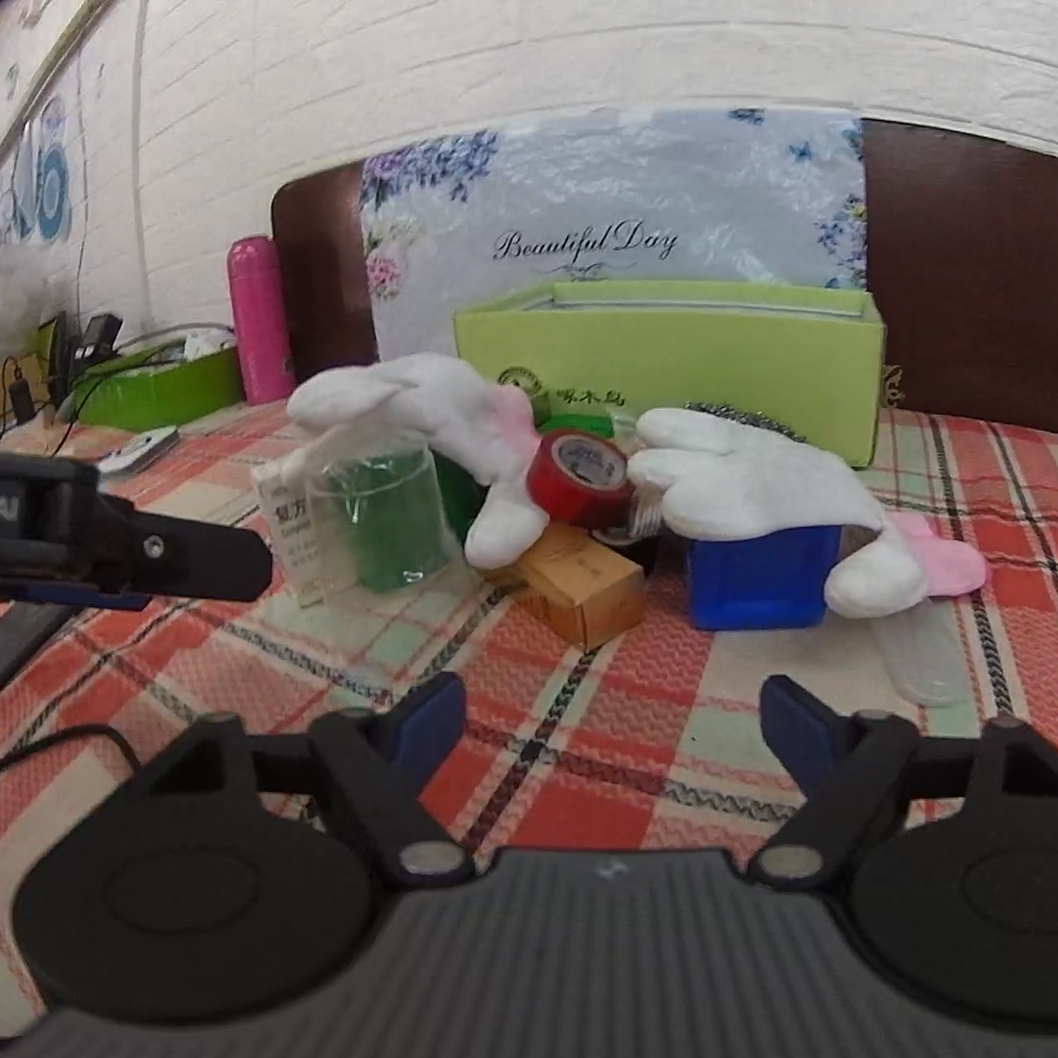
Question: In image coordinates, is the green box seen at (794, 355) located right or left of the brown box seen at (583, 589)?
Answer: Right.

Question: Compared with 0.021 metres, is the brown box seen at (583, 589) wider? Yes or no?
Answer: Yes.

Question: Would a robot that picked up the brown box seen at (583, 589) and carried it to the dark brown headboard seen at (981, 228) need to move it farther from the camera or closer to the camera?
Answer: Farther.

